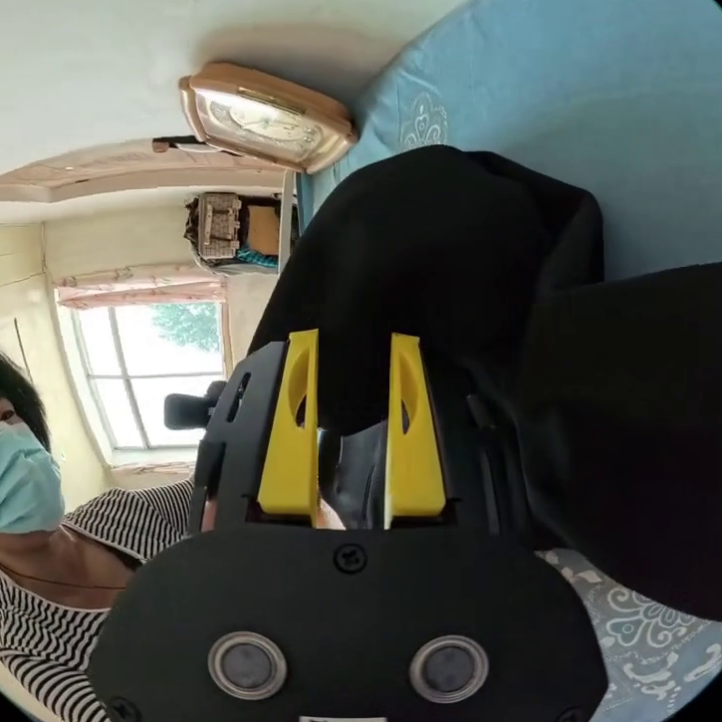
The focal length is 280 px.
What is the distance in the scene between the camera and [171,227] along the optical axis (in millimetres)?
2399

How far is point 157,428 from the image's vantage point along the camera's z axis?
12.048ft

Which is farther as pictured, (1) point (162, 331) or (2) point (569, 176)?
(1) point (162, 331)

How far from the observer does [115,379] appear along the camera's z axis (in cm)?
310.7

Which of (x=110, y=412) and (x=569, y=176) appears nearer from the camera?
(x=569, y=176)

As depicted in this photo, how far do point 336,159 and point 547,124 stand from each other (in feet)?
1.95

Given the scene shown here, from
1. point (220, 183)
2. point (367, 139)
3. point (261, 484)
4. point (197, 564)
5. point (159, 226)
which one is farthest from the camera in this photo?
point (159, 226)

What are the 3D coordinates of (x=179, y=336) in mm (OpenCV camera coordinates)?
(-2358, -294, 3170)

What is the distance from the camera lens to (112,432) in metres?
3.42

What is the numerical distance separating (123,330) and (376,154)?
397.9 centimetres

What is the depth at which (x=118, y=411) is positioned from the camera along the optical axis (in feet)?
10.90

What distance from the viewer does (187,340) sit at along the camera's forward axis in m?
3.23

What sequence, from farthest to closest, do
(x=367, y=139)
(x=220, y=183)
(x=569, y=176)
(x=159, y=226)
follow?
(x=159, y=226)
(x=220, y=183)
(x=367, y=139)
(x=569, y=176)

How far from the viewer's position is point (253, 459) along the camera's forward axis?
68 mm

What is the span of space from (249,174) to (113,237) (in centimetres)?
205.1

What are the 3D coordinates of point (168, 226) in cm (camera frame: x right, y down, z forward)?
(-209.5, -142.9, 237.9)

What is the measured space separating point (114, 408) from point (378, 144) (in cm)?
493.8

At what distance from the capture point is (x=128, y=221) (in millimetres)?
2172

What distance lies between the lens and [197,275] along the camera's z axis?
8.809ft

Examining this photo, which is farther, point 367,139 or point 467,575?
point 367,139

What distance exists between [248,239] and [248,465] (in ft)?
8.39

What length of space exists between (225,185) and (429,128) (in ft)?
6.39

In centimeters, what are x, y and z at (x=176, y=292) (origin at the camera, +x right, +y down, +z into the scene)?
(-207.6, -74.5, 267.2)
